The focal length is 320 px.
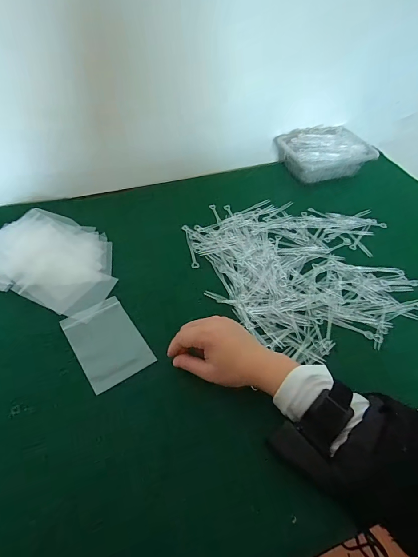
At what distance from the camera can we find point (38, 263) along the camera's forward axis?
1.595 ft

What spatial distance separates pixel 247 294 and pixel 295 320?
77 mm

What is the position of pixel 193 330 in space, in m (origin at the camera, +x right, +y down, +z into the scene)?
(-0.017, 0.059, 0.366)

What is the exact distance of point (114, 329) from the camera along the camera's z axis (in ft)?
1.422

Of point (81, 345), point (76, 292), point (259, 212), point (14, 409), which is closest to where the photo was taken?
point (14, 409)

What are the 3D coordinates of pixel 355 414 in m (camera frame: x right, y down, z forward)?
(0.143, 0.133, 0.311)

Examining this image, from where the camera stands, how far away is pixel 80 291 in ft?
1.548

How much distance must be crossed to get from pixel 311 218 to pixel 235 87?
69.6 cm

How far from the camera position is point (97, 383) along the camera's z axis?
384 mm

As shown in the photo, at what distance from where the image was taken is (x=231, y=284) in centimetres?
48.9

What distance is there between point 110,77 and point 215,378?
0.839 meters

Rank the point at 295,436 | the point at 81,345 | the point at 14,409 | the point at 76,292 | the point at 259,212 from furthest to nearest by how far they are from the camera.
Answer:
the point at 259,212 > the point at 76,292 > the point at 81,345 > the point at 14,409 > the point at 295,436

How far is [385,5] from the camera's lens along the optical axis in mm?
1274

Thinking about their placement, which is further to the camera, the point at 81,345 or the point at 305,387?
the point at 81,345

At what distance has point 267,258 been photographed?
20.33 inches

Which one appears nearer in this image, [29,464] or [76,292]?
[29,464]

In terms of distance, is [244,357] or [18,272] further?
[18,272]

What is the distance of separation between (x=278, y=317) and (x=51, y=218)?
0.398 metres

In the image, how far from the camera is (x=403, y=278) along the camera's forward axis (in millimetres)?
505

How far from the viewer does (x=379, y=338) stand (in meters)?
0.435

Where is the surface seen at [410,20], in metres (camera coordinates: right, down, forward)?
(0.763, -0.971, 1.232)

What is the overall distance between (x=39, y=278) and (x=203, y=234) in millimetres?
264

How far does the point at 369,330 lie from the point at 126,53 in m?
0.889
